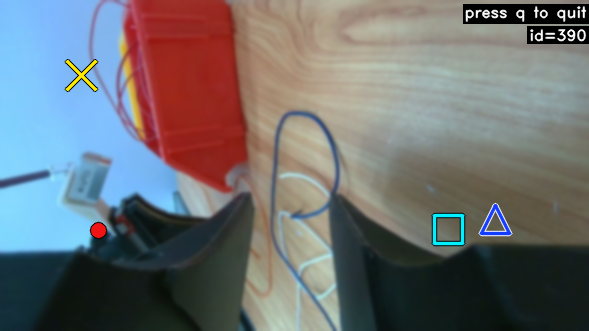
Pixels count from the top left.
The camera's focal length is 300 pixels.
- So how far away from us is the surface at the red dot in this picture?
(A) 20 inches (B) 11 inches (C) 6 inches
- (B) 11 inches
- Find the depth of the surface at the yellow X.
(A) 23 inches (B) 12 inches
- (A) 23 inches
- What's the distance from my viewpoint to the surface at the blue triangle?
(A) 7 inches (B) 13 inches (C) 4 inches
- (C) 4 inches
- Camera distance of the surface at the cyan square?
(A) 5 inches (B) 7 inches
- (A) 5 inches
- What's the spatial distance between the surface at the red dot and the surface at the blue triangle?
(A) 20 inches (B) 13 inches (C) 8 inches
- (B) 13 inches
